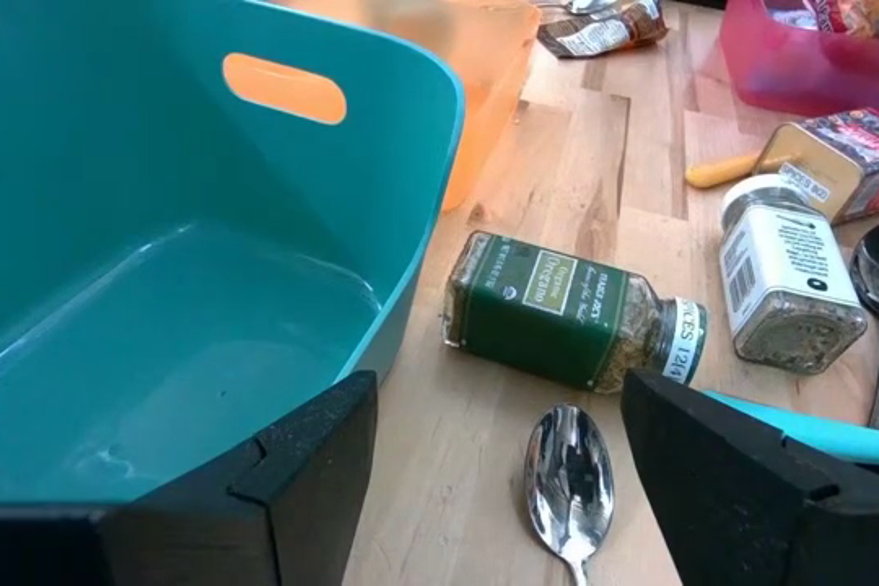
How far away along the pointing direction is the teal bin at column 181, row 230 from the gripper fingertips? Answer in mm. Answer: ~179 mm
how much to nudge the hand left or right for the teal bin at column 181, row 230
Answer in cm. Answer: 15.8 cm left
